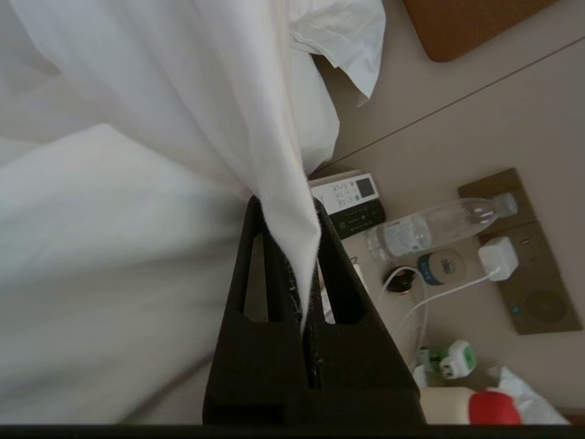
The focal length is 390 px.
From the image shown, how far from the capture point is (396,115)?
2.284 feet

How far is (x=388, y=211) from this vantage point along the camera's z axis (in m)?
0.73

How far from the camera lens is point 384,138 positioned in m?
0.71

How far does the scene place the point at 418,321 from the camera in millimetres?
726

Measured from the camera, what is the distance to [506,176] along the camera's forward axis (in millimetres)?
617

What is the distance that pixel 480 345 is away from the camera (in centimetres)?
69.6

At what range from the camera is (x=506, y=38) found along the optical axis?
0.59 m
